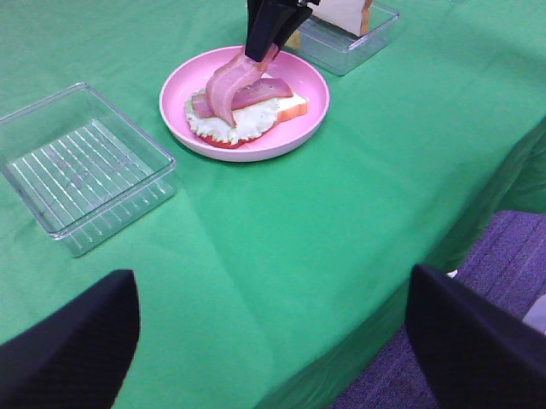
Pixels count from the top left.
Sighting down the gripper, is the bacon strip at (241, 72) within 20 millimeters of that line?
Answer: nope
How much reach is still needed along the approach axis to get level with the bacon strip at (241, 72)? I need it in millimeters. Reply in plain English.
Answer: About 387 millimeters along the axis.
